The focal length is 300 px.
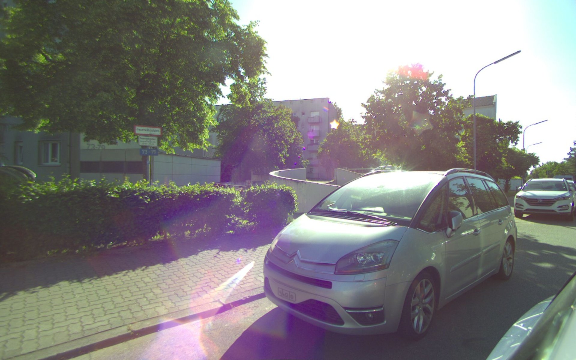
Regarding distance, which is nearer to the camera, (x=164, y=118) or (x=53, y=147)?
(x=164, y=118)

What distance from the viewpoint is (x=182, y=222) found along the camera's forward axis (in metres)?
6.35

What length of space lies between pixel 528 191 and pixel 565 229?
3.87 meters

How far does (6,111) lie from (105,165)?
665 centimetres

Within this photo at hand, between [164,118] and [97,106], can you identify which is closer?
[97,106]

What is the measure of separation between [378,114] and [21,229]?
13.7 metres

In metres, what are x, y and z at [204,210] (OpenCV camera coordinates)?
(-1.77, 0.72, 6.63)

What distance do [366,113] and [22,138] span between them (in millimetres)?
18521

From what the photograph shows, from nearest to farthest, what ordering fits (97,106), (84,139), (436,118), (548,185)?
1. (97,106)
2. (84,139)
3. (548,185)
4. (436,118)

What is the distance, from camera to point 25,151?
53.0 feet

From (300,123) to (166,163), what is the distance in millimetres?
49476

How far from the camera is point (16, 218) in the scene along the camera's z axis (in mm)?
4605

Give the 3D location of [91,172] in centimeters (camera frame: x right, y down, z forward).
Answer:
(-940, -20, 1457)

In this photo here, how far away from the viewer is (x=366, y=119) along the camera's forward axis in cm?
1499

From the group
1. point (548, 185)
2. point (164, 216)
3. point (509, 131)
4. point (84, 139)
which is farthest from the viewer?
point (509, 131)

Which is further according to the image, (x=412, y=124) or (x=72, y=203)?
(x=412, y=124)

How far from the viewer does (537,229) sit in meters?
8.99

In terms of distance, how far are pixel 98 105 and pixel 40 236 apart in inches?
137

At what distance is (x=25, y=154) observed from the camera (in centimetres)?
1618

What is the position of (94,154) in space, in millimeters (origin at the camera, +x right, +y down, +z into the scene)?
(-9229, -1040, 14526)

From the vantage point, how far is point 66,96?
7434mm

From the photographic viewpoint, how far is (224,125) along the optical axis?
26071 mm

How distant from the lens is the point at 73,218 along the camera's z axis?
514 centimetres
